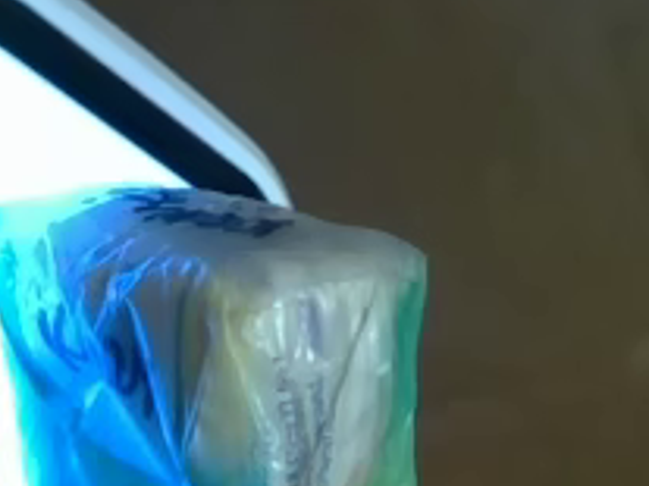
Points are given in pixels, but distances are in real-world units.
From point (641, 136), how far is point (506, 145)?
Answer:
0.025 m
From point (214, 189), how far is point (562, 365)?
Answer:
0.114 m
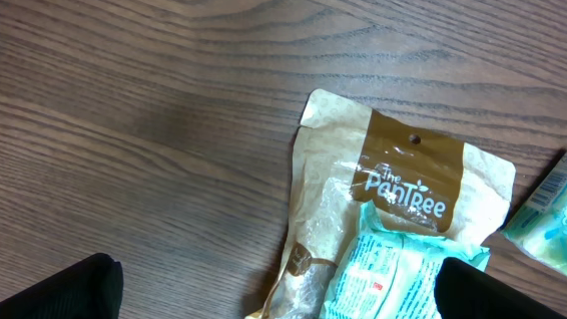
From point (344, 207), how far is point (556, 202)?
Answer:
0.141 m
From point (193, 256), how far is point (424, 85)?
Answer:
0.208 m
